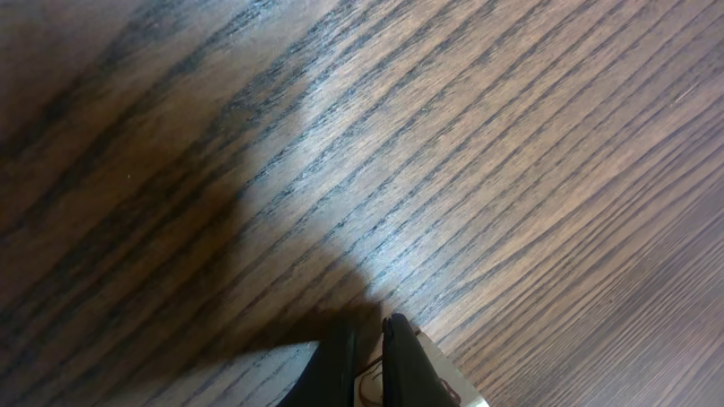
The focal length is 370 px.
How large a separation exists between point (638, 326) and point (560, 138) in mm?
117

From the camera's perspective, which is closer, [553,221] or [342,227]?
[342,227]

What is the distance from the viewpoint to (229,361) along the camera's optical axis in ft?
0.295

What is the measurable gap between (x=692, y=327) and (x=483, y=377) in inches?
5.67

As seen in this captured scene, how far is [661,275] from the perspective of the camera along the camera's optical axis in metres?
0.163

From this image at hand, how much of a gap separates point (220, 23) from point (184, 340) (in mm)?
69

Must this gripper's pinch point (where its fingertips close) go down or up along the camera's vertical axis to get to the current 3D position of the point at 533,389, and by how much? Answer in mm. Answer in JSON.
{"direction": "down", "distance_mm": 42}

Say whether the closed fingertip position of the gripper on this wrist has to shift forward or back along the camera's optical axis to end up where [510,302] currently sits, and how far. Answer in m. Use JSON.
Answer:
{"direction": "forward", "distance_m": 0.031}

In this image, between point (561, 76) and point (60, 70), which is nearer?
point (60, 70)

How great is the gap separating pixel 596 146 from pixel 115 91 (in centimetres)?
13.3

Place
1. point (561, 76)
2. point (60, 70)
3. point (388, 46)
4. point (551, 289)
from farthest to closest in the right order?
1. point (551, 289)
2. point (561, 76)
3. point (388, 46)
4. point (60, 70)

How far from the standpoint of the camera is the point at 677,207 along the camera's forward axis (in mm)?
151

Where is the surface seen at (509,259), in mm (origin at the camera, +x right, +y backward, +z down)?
(47, -119, 18)

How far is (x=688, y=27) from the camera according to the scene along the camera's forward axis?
0.120m

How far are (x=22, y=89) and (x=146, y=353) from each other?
57 millimetres

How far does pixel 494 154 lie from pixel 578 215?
4.7 centimetres

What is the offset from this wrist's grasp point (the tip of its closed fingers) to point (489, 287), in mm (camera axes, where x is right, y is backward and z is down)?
(42, -24, -7)

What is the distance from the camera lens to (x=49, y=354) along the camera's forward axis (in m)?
0.074

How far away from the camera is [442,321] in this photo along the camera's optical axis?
0.116m

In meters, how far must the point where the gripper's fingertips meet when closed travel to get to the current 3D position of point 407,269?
0.022

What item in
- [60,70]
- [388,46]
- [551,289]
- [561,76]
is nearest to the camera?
[60,70]

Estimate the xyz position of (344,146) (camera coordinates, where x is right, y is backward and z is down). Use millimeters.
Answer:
(-4, -85, -13)

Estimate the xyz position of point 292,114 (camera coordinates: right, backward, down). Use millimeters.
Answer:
(-15, -78, -19)

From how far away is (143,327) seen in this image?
0.260 ft

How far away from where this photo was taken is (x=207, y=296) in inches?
3.27

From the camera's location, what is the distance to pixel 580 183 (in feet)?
0.400
